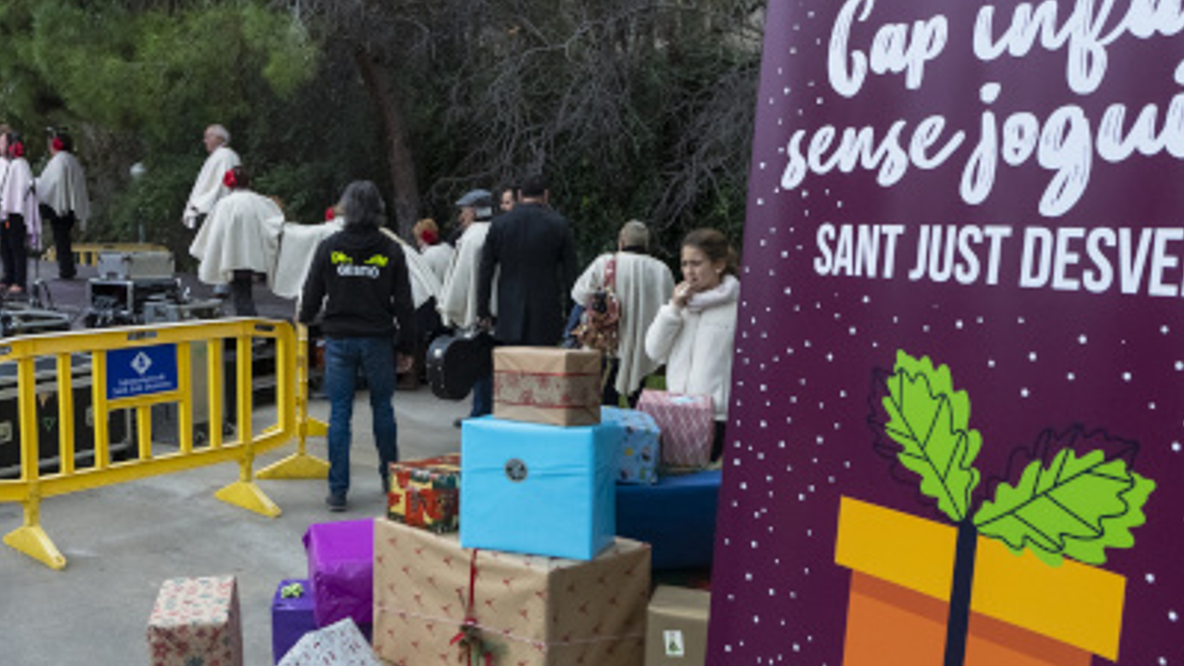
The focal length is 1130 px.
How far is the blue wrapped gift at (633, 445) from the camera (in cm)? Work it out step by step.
Edge pixels: (626, 407), (645, 484)
Real size ≈ 22.9 cm
Size in the image = sqrt((645 - 626)^2 + (484 - 407)^2) = 79 px
Distance from the camera = focal length * real size / size in the image = 1130 * 22.9 / 79 = 327.6 cm
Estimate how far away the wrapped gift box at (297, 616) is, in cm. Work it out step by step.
Edge pixels: (284, 579), (286, 654)
Real size ≈ 22.4 cm
Size in the image = sqrt((286 - 284)^2 + (654 - 579)^2) = 75 px
Distance from the camera = focal length * real size / size in the image = 1130 * 22.4 / 75 = 337.5 cm
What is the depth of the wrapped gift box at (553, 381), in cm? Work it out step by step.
Edge pixels: (493, 386), (601, 386)
Real size ≈ 28.0 cm
Size in the image = 601 - 493 = 108 px
Distance from the camera = focal length * real size / size in the image = 1130 * 28.0 / 108 = 293.0 cm
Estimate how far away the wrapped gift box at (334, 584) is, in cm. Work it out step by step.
Edge pixels: (367, 517), (367, 636)
Real size ≈ 35.7 cm
Size in the image = 636 - 517 = 119 px
Distance from the camera = focal length * real size / size in the image = 1130 * 35.7 / 119 = 339.0 cm
